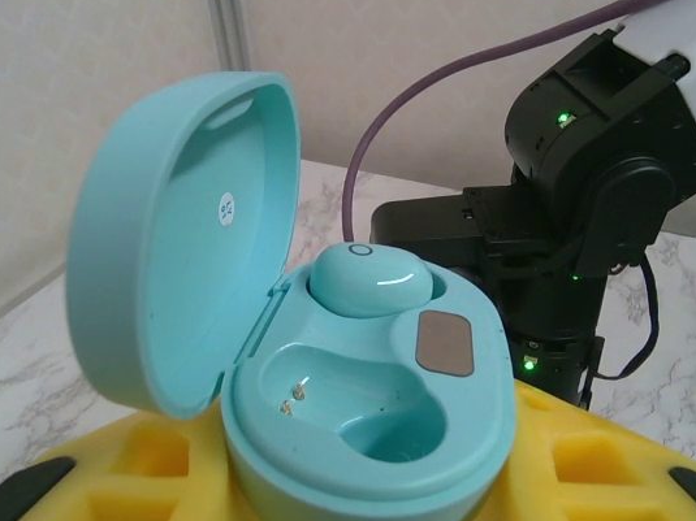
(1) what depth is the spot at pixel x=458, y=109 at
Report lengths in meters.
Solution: 0.706m
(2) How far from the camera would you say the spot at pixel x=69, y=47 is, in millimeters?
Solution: 568mm
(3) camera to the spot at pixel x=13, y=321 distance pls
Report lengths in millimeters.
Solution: 532mm
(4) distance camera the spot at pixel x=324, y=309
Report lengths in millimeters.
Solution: 81mm
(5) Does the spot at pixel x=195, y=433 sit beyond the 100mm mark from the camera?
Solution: No
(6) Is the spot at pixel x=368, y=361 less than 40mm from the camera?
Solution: No
